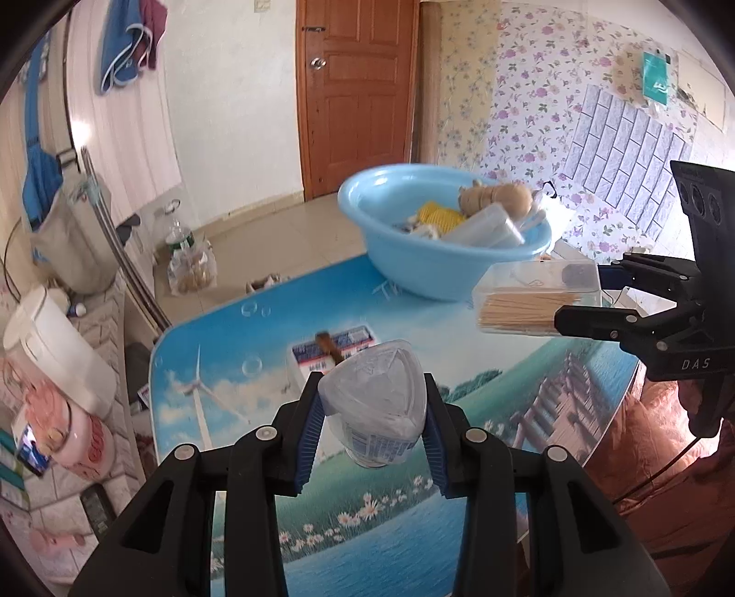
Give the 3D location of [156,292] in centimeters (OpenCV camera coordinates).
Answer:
(-103.4, -7.5, 108.8)

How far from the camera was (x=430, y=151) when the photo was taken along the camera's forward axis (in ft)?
5.88

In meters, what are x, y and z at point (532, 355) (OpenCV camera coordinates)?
(0.170, 0.050, 0.258)

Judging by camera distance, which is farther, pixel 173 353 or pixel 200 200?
pixel 200 200

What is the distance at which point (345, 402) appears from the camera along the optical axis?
0.09 metres

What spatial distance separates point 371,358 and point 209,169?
5.059 feet

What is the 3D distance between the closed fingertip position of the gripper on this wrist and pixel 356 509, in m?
0.11

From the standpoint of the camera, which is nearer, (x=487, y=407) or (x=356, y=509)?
(x=356, y=509)

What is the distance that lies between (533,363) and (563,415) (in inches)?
2.54

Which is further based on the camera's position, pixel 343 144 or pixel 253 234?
pixel 343 144

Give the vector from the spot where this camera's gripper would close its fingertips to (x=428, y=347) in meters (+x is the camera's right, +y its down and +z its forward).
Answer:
(0.058, 0.004, 0.138)

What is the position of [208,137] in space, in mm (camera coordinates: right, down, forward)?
(-808, -853, 1054)

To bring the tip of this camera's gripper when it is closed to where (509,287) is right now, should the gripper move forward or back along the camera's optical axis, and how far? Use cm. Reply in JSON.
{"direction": "forward", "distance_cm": 3.9}

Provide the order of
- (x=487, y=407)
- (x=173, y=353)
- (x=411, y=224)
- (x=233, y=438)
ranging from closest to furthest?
(x=233, y=438), (x=487, y=407), (x=173, y=353), (x=411, y=224)

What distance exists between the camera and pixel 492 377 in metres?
0.24

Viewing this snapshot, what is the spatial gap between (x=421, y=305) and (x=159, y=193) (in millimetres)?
895

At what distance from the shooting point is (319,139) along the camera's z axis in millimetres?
1457

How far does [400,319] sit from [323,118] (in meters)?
1.59

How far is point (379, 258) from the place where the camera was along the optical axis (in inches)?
11.93

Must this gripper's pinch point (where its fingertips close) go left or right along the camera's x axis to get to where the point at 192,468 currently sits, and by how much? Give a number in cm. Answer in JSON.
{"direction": "left", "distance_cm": 4.8}

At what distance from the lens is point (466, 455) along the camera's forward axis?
0.234ft

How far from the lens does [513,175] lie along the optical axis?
1.43 metres

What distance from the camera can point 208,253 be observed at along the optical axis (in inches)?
46.83

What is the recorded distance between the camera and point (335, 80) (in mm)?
1231

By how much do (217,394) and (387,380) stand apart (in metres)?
0.20

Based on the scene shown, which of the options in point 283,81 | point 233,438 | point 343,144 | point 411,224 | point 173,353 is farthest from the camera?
point 343,144

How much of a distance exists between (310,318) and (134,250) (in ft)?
3.23
